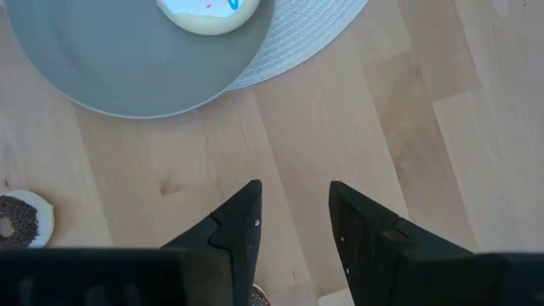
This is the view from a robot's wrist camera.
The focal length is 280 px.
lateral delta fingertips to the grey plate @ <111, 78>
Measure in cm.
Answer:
13.2 left
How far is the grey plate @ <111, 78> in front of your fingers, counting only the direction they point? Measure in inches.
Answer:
4.6
